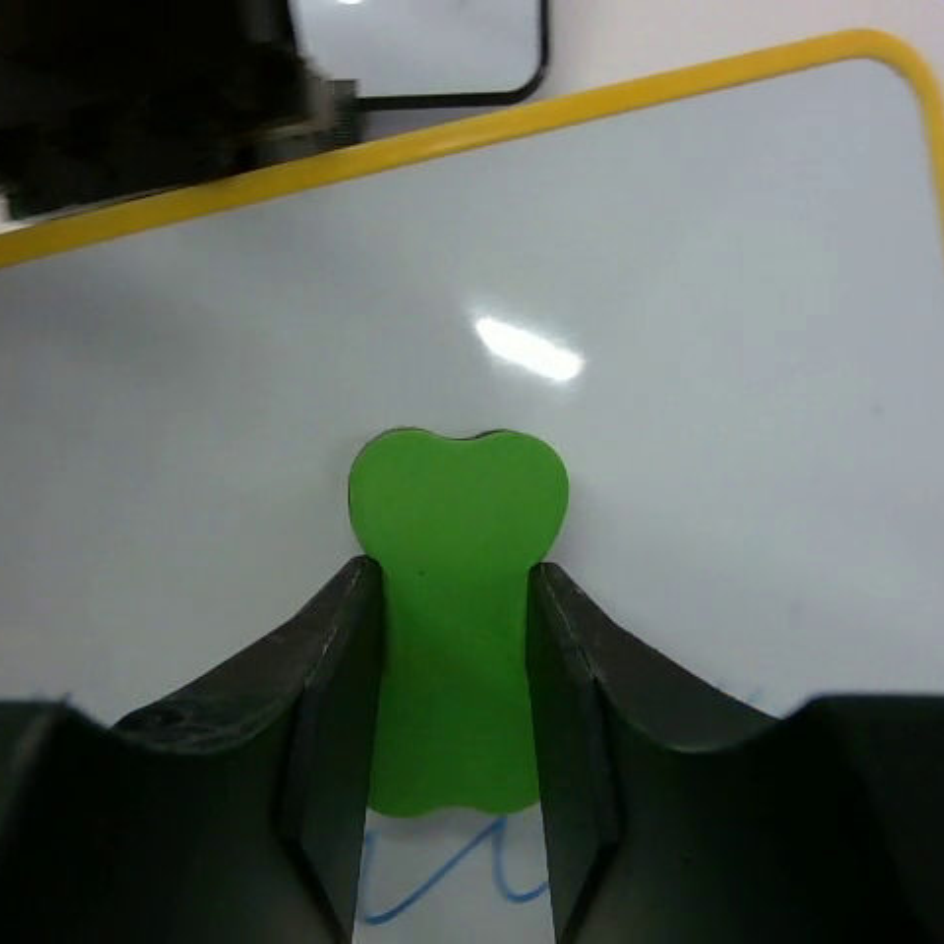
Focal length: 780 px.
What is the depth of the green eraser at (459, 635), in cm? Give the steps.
Physical span ≈ 6.8 cm
Edge pixels: (459, 439), (459, 807)
Span in the image = 807 - 439 = 368 px
Distance from the camera = focal length × physical span / span in the image = 780 × 6.8 / 368 = 14.4 cm
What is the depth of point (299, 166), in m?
0.147
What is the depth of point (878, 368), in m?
0.165
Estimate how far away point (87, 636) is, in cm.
15.1
